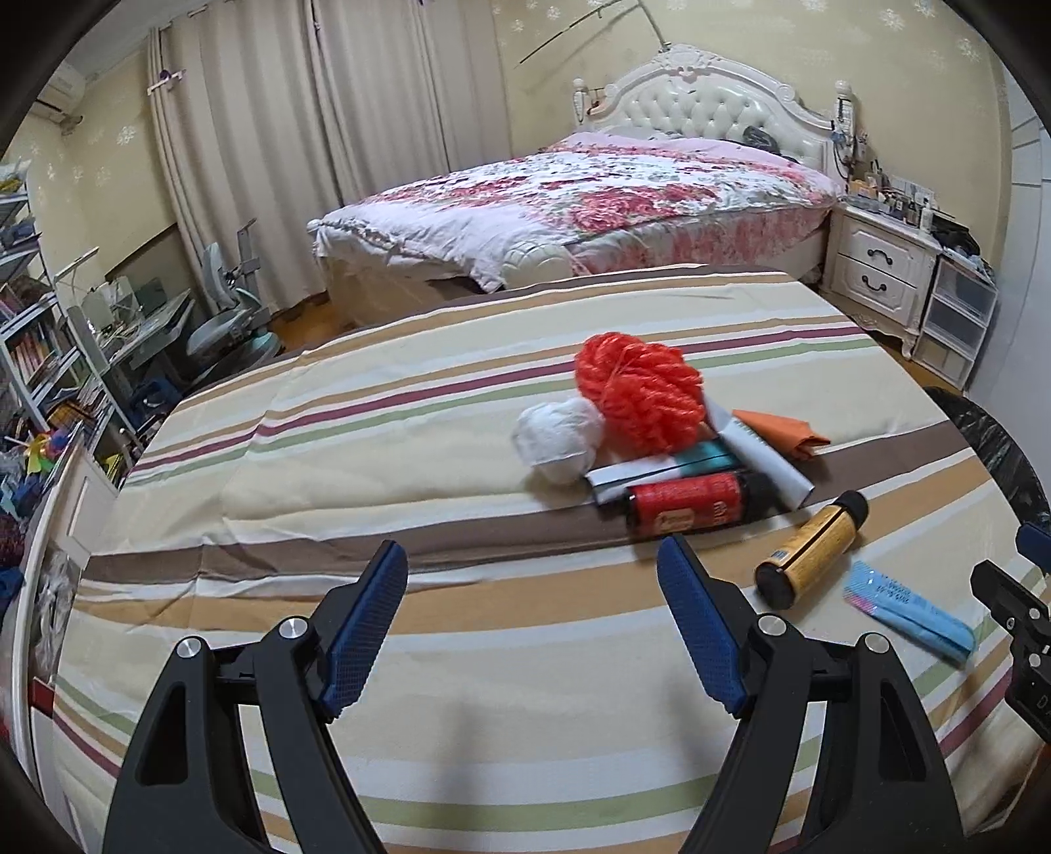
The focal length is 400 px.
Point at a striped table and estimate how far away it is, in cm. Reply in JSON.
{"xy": [408, 460], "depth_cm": 23.6}
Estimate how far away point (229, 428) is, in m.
0.30
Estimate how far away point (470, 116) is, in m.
2.26
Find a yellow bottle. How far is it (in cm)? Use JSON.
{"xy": [811, 548], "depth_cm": 13.3}
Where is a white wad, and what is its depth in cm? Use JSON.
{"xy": [559, 440], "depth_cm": 18.8}
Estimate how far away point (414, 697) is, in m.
0.14
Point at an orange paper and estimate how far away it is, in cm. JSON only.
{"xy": [781, 431], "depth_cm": 18.4}
